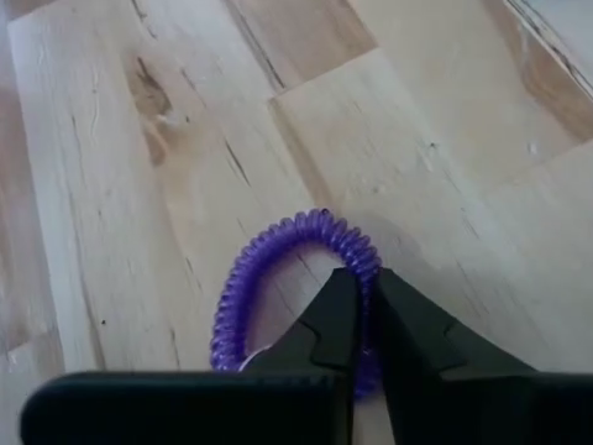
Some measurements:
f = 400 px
Can you tell me whether the surface at (350, 351) or the surface at (418, 29) is closer to the camera? Return JSON. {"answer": "surface at (350, 351)"}
The surface at (440, 203) closer than 20 centimetres to the lens? Return JSON. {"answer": true}
Tell me how far into the scene the surface at (546, 229) sits, measured from the camera. [centimeters] Return JSON. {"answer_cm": 10.2}
In terms of depth, which comes first from the camera: the surface at (308, 207) or the surface at (416, 354)? Return JSON. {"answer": "surface at (416, 354)"}
From the camera, how far is the surface at (304, 24)? [centimeters] Return JSON. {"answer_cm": 13.7}
I want to know how far the surface at (350, 351) is from the surface at (308, 207). [centimeters] Return JSON. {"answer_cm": 5.9}
Taking depth into account, what's the distance between the surface at (546, 229) and the surface at (440, 203)? [centimeters] Return JSON. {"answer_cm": 2.9}
